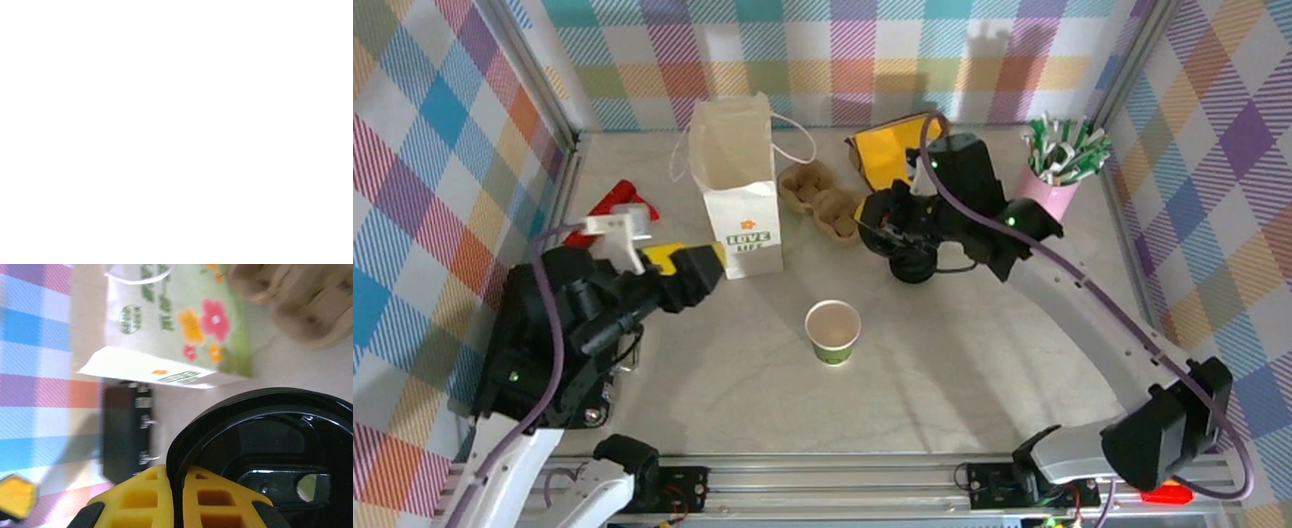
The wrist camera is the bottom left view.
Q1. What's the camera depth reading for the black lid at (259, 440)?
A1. around 9.5 cm

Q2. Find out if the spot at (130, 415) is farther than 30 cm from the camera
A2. yep

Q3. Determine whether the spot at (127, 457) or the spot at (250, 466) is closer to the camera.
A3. the spot at (250, 466)

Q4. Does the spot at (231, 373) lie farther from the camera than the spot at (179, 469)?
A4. yep

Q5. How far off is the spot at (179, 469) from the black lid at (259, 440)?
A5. around 3.9 cm

